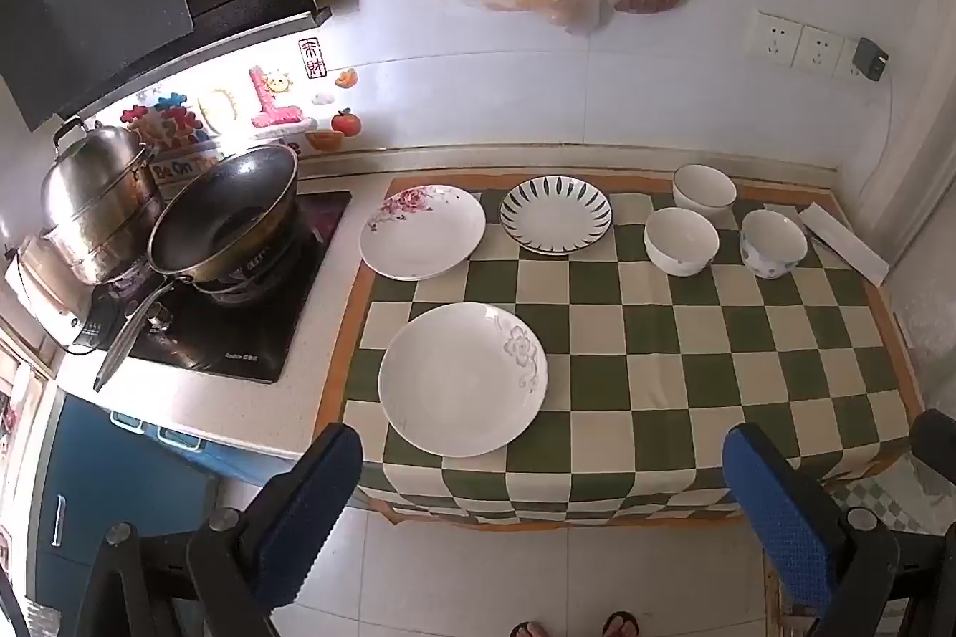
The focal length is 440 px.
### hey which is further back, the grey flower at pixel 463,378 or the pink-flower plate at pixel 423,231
pink-flower plate

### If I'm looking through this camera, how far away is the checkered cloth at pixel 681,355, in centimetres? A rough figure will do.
60

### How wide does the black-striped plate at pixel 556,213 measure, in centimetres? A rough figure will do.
18

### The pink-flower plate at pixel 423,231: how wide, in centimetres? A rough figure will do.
22

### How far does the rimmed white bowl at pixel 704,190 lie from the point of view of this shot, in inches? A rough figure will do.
29

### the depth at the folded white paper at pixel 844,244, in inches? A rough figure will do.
28

